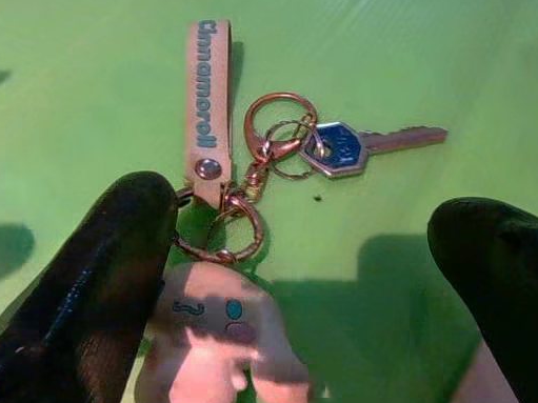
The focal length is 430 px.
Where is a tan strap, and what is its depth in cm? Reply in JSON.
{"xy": [200, 95], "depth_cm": 13.2}
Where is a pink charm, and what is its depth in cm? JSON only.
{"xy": [214, 347], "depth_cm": 8.8}
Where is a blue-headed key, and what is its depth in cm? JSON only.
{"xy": [359, 144], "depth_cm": 12.8}
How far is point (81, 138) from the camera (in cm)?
13.2
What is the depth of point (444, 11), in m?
0.17
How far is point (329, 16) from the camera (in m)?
0.16
